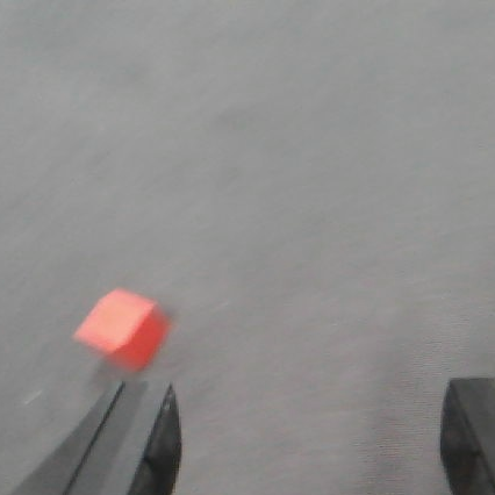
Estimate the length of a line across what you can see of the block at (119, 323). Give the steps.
Physical size: about 5.1 cm
Edges: (94, 307), (159, 348)
Apparent size = sqrt((159 - 94)^2 + (348 - 307)^2) = 77 px
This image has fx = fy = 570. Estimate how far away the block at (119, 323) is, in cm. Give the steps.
Distance from the camera = focal length * physical size / apparent size = 570 * 5.1 / 77 = 37.8 cm
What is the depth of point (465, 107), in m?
0.481
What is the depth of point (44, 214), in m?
0.492
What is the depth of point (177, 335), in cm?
40.1
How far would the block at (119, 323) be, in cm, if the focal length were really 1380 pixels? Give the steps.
Distance from the camera = focal length * physical size / apparent size = 1380 * 5.1 / 77 = 91.4 cm
